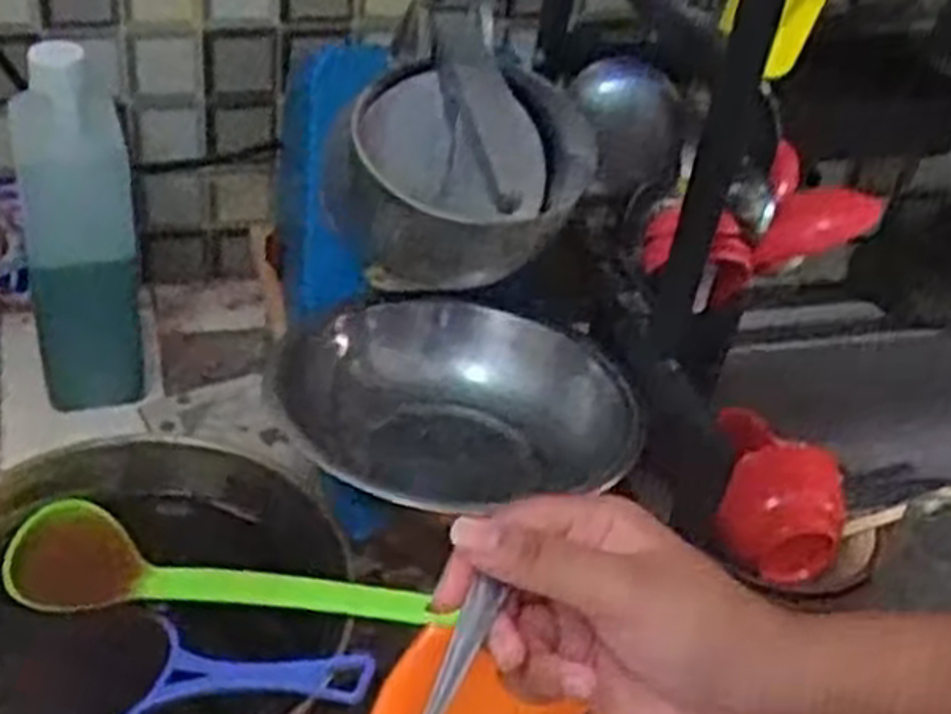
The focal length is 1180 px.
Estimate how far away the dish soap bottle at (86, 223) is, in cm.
71.8
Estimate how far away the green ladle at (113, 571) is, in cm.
54.2
